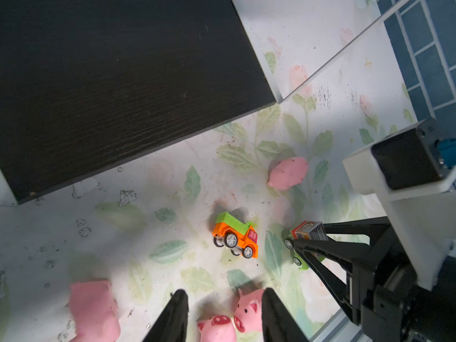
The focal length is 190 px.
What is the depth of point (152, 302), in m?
0.173
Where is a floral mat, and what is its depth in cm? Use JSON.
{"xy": [134, 237], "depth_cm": 17.4}
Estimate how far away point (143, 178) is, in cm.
18.3
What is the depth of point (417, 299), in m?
0.127
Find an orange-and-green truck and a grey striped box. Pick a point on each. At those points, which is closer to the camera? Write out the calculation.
Orange-and-green truck: pixel (234, 238), depth ≈ 18.2 cm
Grey striped box: pixel (308, 232), depth ≈ 21.2 cm
Depths: 18.2 < 21.2
Answer: orange-and-green truck
